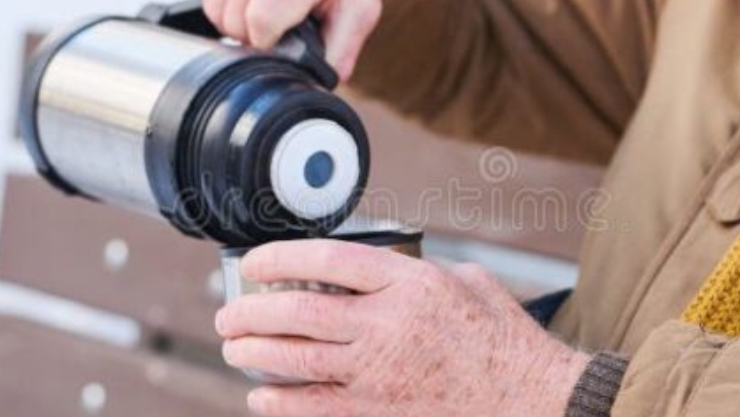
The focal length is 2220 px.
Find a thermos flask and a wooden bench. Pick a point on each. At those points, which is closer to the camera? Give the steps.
Thermos flask: at (203, 135), depth ~ 108.9 cm
Wooden bench: at (182, 375), depth ~ 158.3 cm
Compare the depths: 108.9 < 158.3
Closer to the camera: thermos flask
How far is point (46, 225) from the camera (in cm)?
165.9
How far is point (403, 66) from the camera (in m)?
1.351
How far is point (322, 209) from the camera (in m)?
1.091
